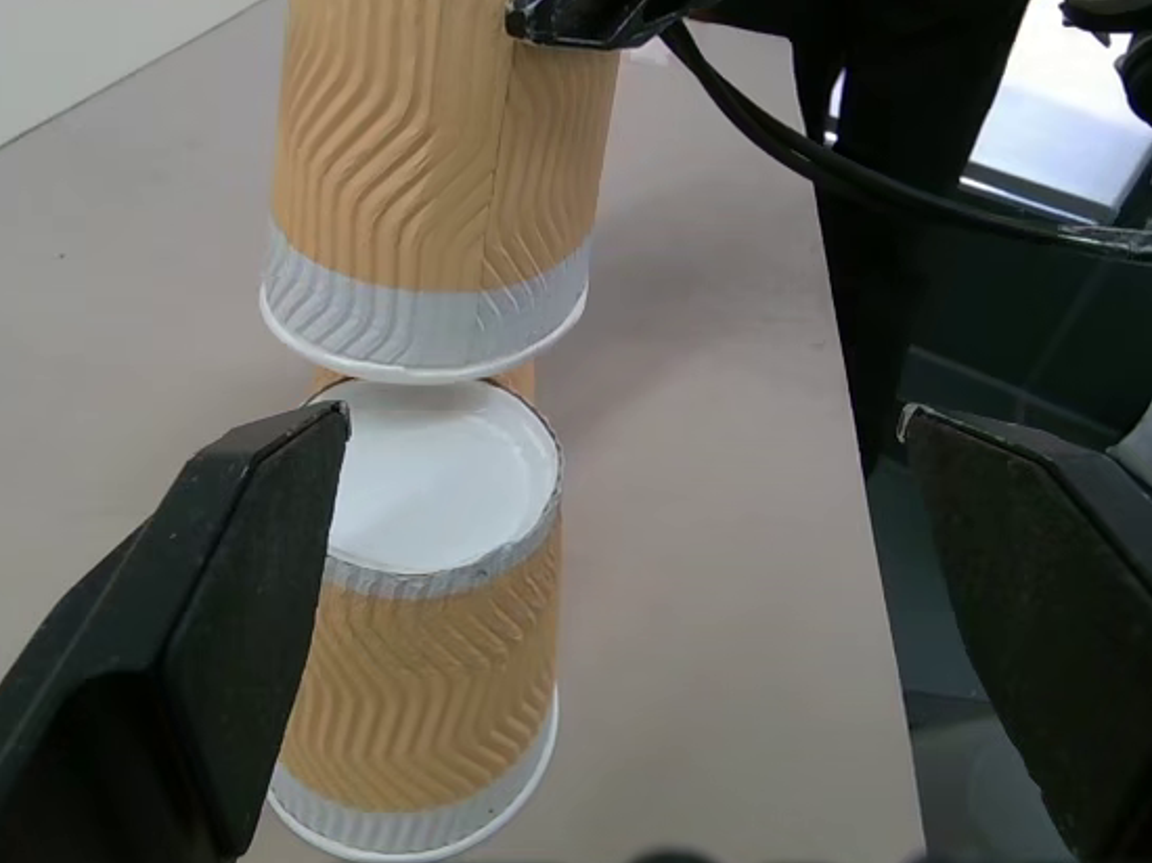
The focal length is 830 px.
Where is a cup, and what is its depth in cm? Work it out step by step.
Position in the image: (440, 145)
Edge pixels: (280, 108), (606, 139)
Size in pixels = sqrt((606 - 280)^2 + (139 - 108)^2) = 327 px
Real size ≈ 5.5 cm
Distance = focal length * real size / size in pixels = 830 * 5.5 / 327 = 14.0 cm
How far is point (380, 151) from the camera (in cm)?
12.8
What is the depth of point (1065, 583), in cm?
7.2
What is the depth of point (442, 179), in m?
0.130
